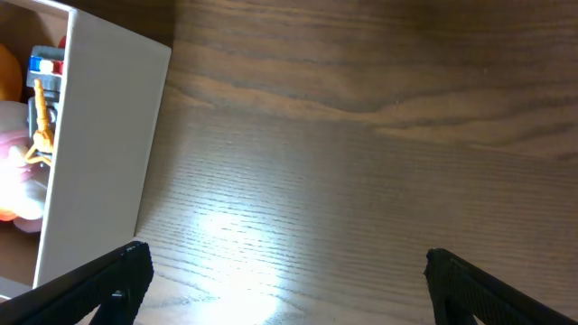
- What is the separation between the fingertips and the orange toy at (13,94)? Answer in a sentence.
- It measures 29.3 cm.
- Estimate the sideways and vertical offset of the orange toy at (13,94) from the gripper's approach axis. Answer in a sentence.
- You'd move 23.4 cm left and 2.0 cm up.
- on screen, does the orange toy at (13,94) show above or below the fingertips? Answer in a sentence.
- The orange toy at (13,94) appears above the fingertips in the picture.
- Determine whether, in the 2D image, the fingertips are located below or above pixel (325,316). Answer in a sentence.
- In the 2D image, the fingertips are above pixel (325,316).
